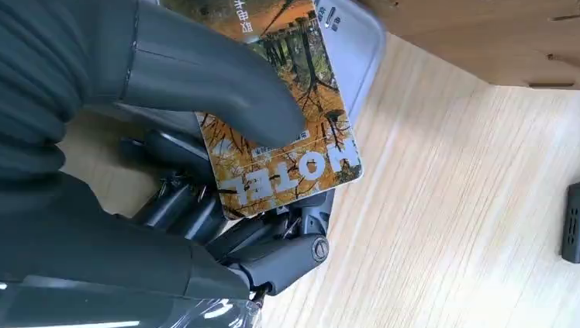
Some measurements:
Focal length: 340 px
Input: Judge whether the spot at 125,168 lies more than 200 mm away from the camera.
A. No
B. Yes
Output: A.
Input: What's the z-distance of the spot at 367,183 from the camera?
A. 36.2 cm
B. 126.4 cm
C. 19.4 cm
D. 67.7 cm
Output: C.
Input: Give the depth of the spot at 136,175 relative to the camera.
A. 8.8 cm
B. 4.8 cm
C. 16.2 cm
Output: C.
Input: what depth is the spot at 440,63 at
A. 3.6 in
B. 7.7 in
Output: B.
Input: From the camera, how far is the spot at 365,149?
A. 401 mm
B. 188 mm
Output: B.
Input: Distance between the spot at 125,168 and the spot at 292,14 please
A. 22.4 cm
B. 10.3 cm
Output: B.
